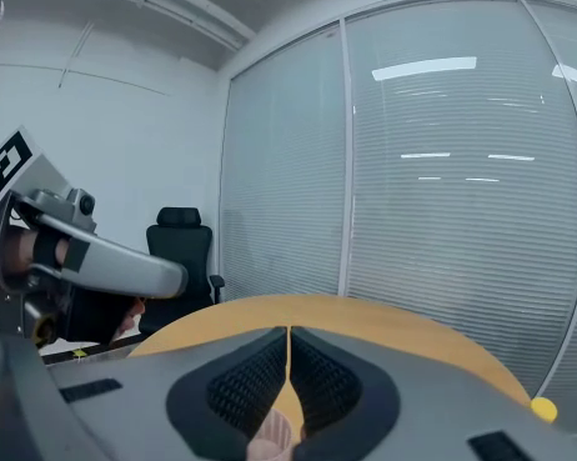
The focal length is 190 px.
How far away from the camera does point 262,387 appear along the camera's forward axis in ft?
0.242

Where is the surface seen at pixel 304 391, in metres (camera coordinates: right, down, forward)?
(0.008, 0.085, 0.081)

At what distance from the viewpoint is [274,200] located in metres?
1.145

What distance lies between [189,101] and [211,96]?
0.259 meters

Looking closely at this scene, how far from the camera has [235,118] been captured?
1.374 metres

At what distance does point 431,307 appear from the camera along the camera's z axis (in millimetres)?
637

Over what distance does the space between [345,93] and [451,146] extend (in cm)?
57.4

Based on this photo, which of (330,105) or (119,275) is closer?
(119,275)

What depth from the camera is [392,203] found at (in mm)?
743

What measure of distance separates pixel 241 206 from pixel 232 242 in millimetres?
292

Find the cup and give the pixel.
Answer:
[269,451]

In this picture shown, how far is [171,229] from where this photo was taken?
4.399ft

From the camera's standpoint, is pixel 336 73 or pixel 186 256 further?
pixel 186 256

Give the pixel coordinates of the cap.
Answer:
(542, 409)

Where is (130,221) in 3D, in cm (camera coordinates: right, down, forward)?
(-120.1, -7.0, 118.7)

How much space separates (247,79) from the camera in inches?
50.64

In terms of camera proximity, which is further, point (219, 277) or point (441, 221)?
point (219, 277)

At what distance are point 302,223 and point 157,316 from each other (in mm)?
1088

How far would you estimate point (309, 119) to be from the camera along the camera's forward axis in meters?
0.975
